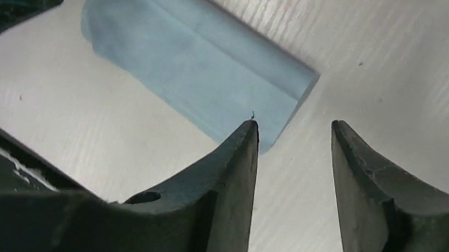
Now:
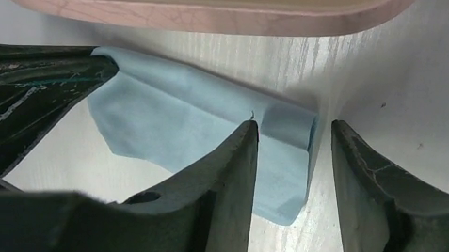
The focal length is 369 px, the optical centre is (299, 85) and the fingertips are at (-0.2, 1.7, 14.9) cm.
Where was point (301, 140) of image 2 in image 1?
[295, 92]
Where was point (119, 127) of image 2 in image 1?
[111, 31]
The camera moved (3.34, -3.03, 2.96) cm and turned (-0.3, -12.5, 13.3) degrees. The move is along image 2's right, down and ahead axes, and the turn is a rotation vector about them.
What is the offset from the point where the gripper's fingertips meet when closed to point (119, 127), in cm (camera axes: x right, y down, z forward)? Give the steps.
In image 1: (111, 31)
Lens distortion: small
Corrected for the turn = (111, 31) rotated by (0.3, 12.5, -13.3) degrees = (196, 66)
Shift in x = 196 - 119 = 77 px
Pixels from centre = 196 - 299 = -103 px
Depth = (focal length · move right - pixels from centre · move ahead) / shift = (369 · 3.34 - (-103) · 2.96) / 77 = (1232.46 - (-304.88)) / 77 = 1537.34 / 77 = 20.0 cm
Right of the camera = (x - centre x) · depth / focal length = (119 - 299) · 20.0 / 369 = -9.8 cm
Down from the camera = (y - centre y) · depth / focal length = (127 - 85) · 20.0 / 369 = 2.3 cm
Offset = (right, down, depth) - fingertips = (-9.8, 2.3, 20.0) - (-0.2, 1.7, 14.9) = (-9.6, 0.6, 5.1) cm
Would closing now pinch that exact spot? no
